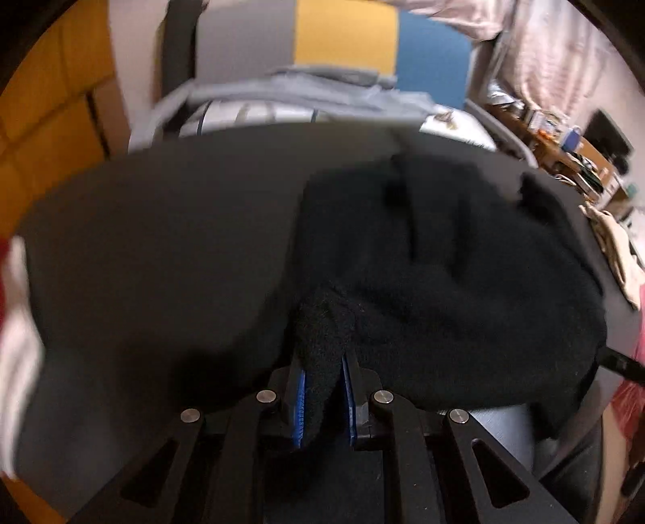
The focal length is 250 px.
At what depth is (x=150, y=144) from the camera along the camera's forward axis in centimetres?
28.7

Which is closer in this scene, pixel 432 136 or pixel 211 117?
pixel 432 136

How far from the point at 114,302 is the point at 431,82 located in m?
1.158

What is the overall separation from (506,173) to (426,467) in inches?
19.60

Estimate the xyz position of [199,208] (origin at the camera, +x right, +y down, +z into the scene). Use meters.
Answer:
(-0.117, -0.071, 0.212)

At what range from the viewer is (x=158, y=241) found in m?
0.188

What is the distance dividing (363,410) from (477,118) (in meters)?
1.159

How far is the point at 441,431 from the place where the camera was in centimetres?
6.3

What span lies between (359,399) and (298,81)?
0.819m

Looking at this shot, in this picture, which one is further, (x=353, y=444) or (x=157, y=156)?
(x=157, y=156)

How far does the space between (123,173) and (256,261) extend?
0.279 meters

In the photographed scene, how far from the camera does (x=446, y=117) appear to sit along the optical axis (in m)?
0.641

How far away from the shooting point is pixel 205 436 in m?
0.061

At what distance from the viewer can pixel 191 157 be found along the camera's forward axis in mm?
260

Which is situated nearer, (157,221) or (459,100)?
(157,221)

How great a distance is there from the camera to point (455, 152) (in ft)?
1.097

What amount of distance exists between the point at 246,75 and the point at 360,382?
99.5 centimetres

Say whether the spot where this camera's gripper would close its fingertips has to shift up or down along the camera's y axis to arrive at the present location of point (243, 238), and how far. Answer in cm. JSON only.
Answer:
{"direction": "up", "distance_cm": 7.0}

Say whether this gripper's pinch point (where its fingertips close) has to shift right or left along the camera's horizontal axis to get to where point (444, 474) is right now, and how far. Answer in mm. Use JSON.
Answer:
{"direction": "right", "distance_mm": 37}

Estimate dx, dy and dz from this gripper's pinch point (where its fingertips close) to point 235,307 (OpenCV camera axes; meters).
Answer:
(-0.058, -0.017, 0.031)

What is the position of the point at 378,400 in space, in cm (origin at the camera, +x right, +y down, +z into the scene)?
(2.0, 4.1, 7.7)

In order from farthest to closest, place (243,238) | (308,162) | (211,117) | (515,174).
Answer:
(211,117) > (515,174) > (308,162) > (243,238)

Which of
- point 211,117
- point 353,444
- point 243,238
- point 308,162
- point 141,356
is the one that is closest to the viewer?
point 353,444

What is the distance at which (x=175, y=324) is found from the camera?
151mm

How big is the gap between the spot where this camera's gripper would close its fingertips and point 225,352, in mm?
63

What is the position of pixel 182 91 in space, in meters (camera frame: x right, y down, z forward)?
(-0.463, -0.632, 0.544)

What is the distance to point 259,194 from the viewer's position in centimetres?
22.6
